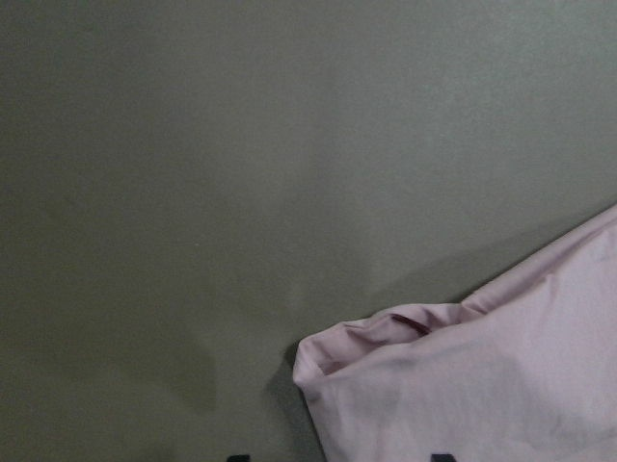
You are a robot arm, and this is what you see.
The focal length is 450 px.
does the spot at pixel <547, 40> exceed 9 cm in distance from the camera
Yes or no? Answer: Yes
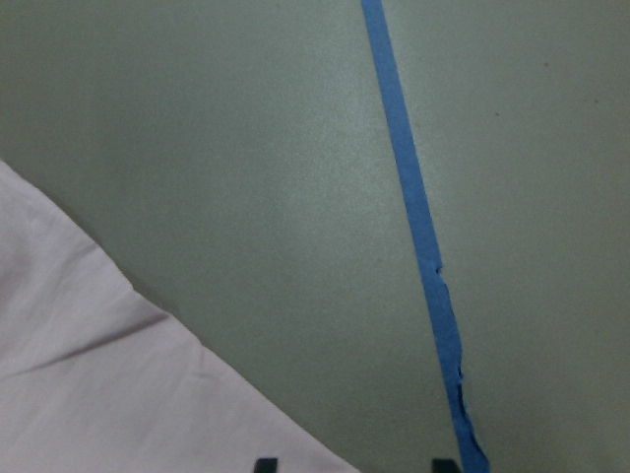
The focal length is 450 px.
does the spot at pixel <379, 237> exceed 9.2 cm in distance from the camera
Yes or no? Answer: Yes
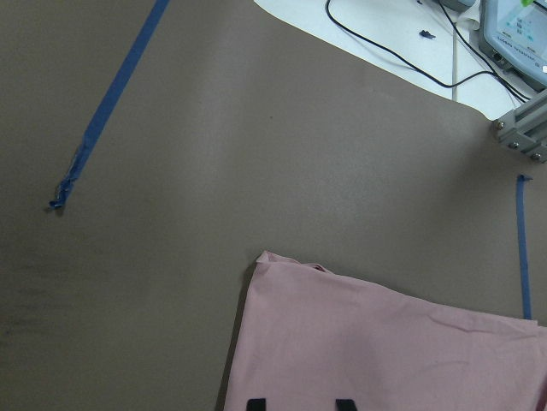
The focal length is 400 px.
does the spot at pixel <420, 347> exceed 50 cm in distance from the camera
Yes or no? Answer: No
